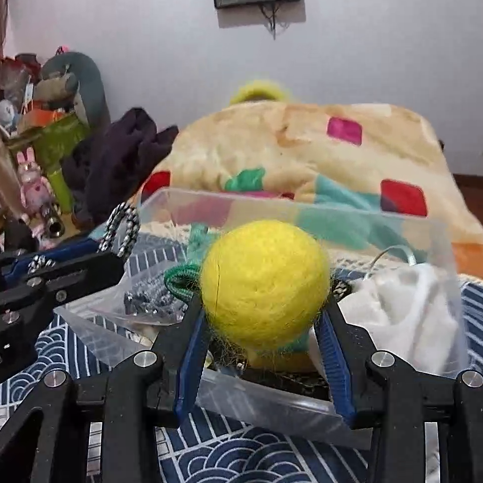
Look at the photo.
Q: which direction in depth does the box at column 369, row 215 travel to get to the yellow felt ball at column 265, row 278: farther from the camera or closer to it?
A: closer
Q: Toward which side of the image, left or right, must the box at column 369, row 215 move to be horizontally centred?
A: left
Q: In the wrist camera image, does the box at column 369, row 215 need to be moved right or left to be at the yellow felt ball at column 265, row 278?
A: left
